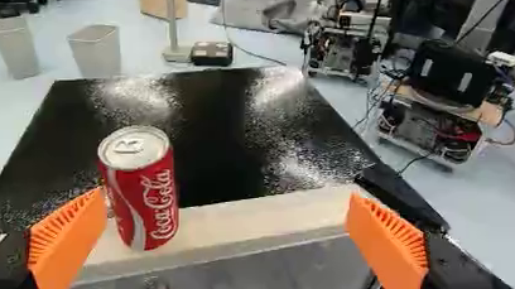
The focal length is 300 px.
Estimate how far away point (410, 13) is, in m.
2.693
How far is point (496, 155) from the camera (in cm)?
168.0
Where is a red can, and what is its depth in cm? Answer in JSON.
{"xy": [139, 192], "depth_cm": 24.3}
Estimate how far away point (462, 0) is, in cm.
203.3
